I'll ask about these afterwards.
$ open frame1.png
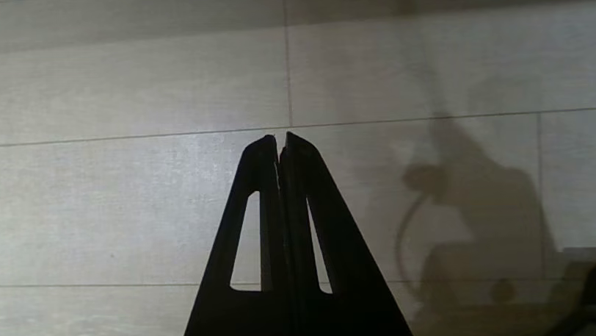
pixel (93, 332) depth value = 24 inches
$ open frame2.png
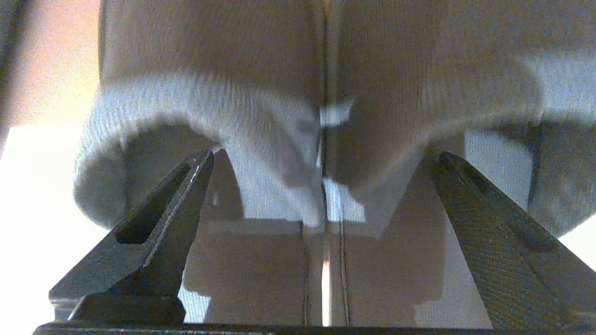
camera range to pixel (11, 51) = 6 inches
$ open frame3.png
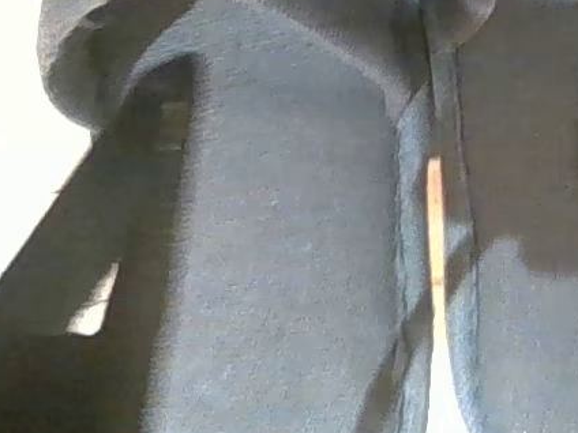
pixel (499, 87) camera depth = 8 inches
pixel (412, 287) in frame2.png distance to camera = 5 inches
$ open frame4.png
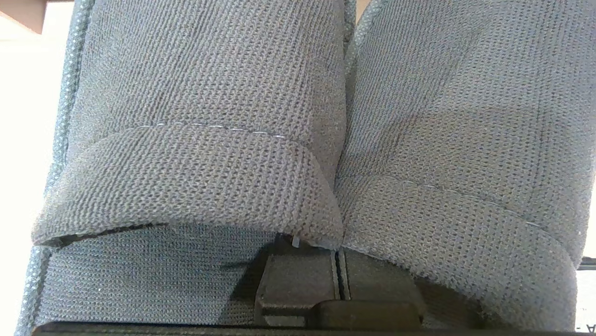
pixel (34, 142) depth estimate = 26 inches
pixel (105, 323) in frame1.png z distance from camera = 24 inches
